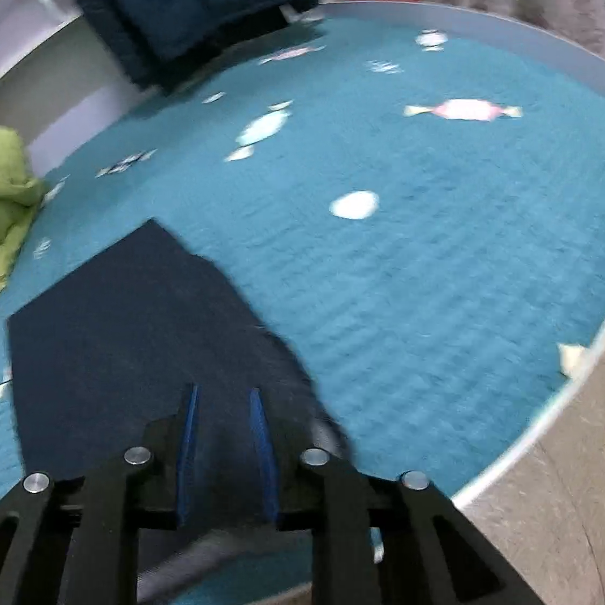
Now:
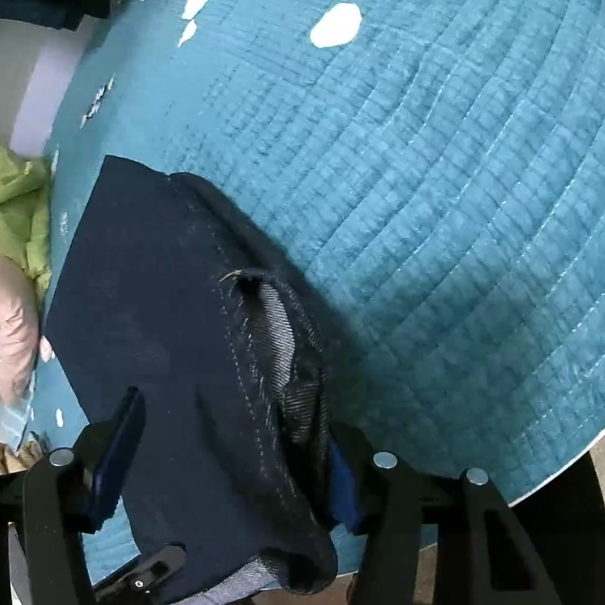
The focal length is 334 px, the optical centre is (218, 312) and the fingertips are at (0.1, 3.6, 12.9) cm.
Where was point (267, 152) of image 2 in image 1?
[273, 269]
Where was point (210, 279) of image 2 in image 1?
[233, 331]
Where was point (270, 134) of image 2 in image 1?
[280, 259]
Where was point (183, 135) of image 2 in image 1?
[206, 230]
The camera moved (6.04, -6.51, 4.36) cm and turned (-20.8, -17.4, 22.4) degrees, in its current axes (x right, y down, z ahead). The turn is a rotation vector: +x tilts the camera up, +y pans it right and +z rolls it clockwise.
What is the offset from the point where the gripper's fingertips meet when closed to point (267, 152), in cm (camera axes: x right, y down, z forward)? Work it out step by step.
In image 1: (273, 269)
Lens distortion: large, but it mostly cancels out here
Corrected for the turn = (273, 269) rotated by (20.8, 17.4, -22.4) degrees = (347, 77)
Disparity in x = 347 − 267 = 80 px
Pixels from centre = 347 − 218 = 129 px
Depth = (focal length × move right − pixels from centre × move ahead) / disparity = (334 × 6.04 − 129 × 4.36) / 80 = (2017.36 − 562.44) / 80 = 1454.92 / 80 = 18.2 cm
Right of the camera ≈ 2.9 cm
Down from the camera ≈ -9.5 cm
From the fingertips = (right, down, depth) − fingertips = (2.9, -9.5, 18.2) − (0.1, 3.6, 12.9) = (2.8, -13.1, 5.3) cm
Between the fingers? no
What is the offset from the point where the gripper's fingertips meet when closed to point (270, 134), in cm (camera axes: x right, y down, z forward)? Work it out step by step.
In image 1: (280, 259)
Lens distortion: large, but it mostly cancels out here
Corrected for the turn = (280, 259) rotated by (20.8, 17.4, -22.4) degrees = (352, 58)
Disparity in x = 352 − 270 = 82 px
Pixels from centre = 352 − 218 = 134 px
Depth = (focal length × move right − pixels from centre × move ahead) / disparity = (334 × 6.04 − 134 × 4.36) / 82 = (2017.36 − 584.24) / 82 = 1433.12 / 82 = 17.5 cm
Right of the camera ≈ 3.1 cm
Down from the camera ≈ -10.4 cm
From the fingertips = (right, down, depth) − fingertips = (3.1, -10.4, 17.5) − (0.1, 3.6, 12.9) = (3.0, -14.0, 4.6) cm
Between the fingers? no
